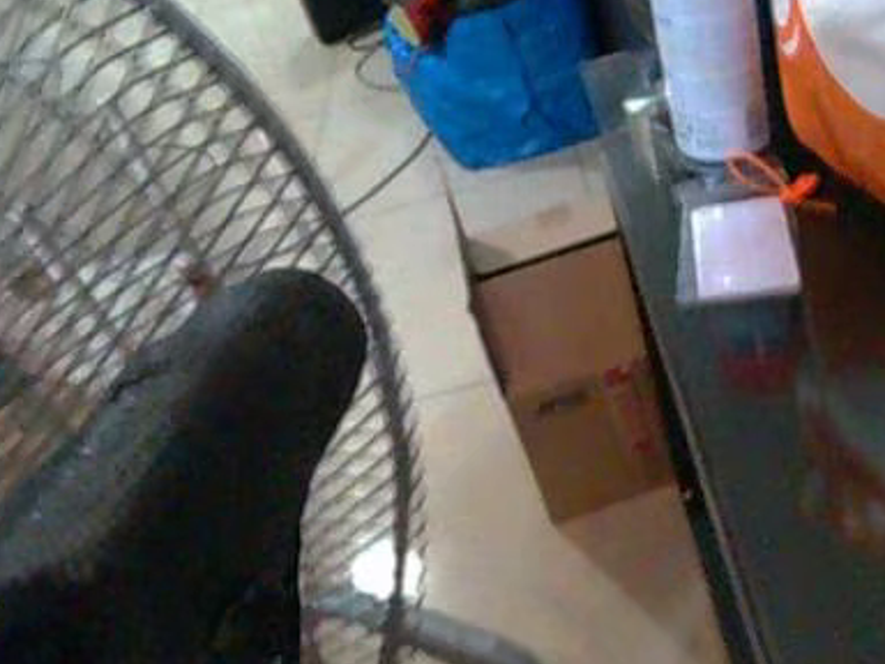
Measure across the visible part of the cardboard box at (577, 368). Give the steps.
Physical span ≈ 26.2 cm
Edge pixels: (541, 259), (621, 499)
Apparent span = √((621 - 541)² + (499 - 259)²) = 253 px
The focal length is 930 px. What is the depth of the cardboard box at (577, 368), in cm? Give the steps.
Distance from the camera = focal length · physical span / apparent span = 930 · 26.2 / 253 = 96.3 cm
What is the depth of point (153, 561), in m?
0.06
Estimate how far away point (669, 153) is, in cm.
56.6
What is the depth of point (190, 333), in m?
0.08
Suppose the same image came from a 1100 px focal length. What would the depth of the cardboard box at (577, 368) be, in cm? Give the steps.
Distance from the camera = focal length · physical span / apparent span = 1100 · 26.2 / 253 = 113.9 cm
